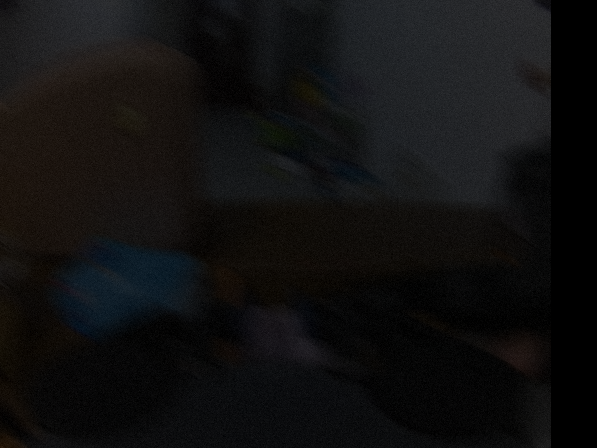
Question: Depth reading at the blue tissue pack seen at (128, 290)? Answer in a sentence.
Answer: The blue tissue pack seen at (128, 290) lies at roughly 7.2 in from the camera.

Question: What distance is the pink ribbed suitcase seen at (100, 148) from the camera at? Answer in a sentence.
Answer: The pink ribbed suitcase seen at (100, 148) is at a depth of 7.4 in.

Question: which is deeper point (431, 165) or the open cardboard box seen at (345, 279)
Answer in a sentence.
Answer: Of point (431, 165) and the open cardboard box seen at (345, 279), the more remote from the camera is point (431, 165).

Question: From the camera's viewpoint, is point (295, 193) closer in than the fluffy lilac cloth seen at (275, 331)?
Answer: Nope

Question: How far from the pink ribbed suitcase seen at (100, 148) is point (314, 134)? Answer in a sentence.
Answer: Point (314, 134) and the pink ribbed suitcase seen at (100, 148) sit about 83.0 in from each other.

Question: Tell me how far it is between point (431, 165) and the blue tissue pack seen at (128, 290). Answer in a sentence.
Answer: The distance separating point (431, 165) and the blue tissue pack seen at (128, 290) is roughly 49.5 in.

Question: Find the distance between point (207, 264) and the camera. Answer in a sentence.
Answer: From the viewpoint of this photo, point (207, 264) is 11.7 in away.

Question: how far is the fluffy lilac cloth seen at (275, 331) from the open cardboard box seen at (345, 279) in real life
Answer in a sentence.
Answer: Going straight from the open cardboard box seen at (345, 279) to the fluffy lilac cloth seen at (275, 331) covers 2.9 in.

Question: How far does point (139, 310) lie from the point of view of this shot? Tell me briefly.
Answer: The distance between the lens and point (139, 310) is 7.0 in.

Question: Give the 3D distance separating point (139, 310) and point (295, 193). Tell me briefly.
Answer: Point (139, 310) and point (295, 193) are 70.5 in apart.

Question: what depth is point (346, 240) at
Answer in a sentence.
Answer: In this image, the depth of point (346, 240) is roughly 13.6 in.

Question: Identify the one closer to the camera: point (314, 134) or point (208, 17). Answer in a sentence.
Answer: Weighing point (314, 134) against point (208, 17) for camera distance, the nearer is point (314, 134).

